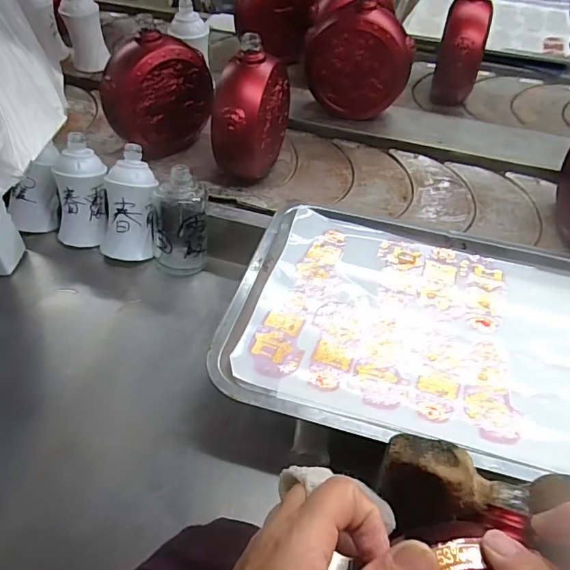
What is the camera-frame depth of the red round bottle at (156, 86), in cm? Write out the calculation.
Opposite edges: (154, 29), (154, 160)
Physical size across the line of sight ≈ 16.1 cm
Apparent size = 160 − 29 = 131 px
Focal length ≈ 480 px
Distance from the camera = focal length × physical size / apparent size = 480 × 16.1 / 131 = 59.0 cm
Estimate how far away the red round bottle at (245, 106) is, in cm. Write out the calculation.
Opposite edges: (257, 34), (238, 179)
Physical size across the line of sight ≈ 17.0 cm
Apparent size = √((257 − 238)² + (179 − 34)²) = 146 px
Distance from the camera = focal length × physical size / apparent size = 480 × 17.0 / 146 = 55.9 cm
